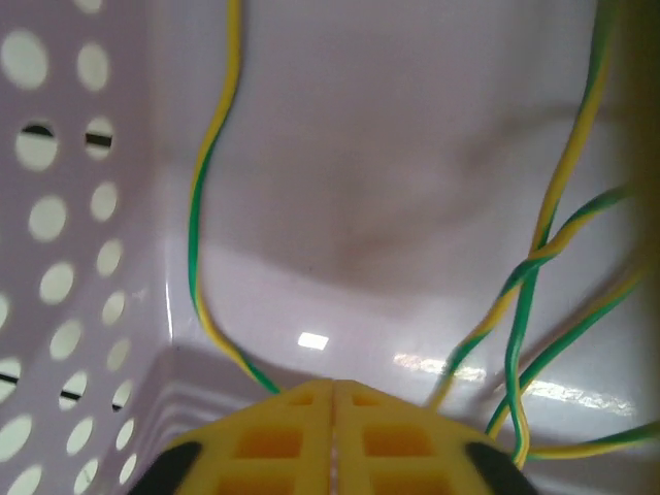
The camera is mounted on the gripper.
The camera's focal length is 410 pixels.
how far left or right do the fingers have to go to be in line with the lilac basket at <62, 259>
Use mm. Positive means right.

-61

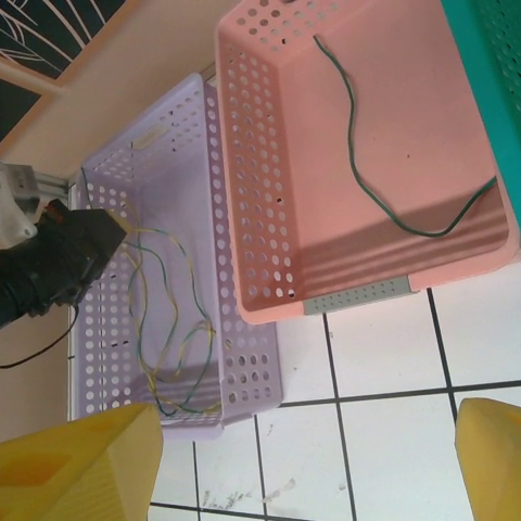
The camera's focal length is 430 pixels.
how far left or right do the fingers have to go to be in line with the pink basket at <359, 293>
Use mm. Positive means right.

36

